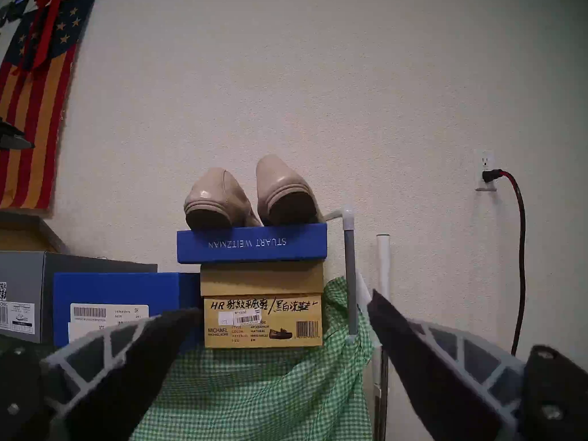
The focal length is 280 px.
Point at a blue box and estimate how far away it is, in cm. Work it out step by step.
Pixel: (274, 242)
Opposite edges: (177, 248), (326, 241)
Size in pixels = √((326 − 177)² + (248 − 241)²) = 149 px
Physical size ≈ 16.5 cm
Distance from the camera = focal length × physical size / size in pixels = 280 × 16.5 / 149 = 31.0 cm
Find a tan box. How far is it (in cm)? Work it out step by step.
Pixel: (259, 305)
Opposite edges: (204, 305), (321, 303)
Size in pixels = √((321 − 204)² + (305 − 303)²) = 117 px
Physical size ≈ 13.9 cm
Distance from the camera = focal length × physical size / size in pixels = 280 × 13.9 / 117 = 33.3 cm
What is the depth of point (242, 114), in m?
0.672
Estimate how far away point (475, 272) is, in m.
0.663
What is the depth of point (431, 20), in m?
0.690
